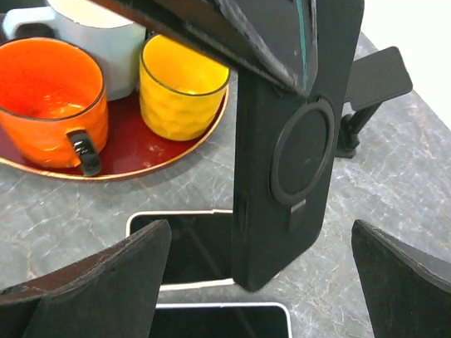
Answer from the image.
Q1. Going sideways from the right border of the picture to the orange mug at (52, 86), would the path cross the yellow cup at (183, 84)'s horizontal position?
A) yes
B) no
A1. A

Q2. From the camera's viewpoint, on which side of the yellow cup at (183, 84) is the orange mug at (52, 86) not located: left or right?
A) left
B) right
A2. B

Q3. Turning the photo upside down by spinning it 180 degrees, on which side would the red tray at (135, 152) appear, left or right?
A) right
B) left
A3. A

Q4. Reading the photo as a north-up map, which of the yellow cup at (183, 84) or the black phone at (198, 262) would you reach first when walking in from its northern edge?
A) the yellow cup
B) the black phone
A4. A

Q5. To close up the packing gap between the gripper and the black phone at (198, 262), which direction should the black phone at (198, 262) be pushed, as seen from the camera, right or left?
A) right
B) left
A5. A

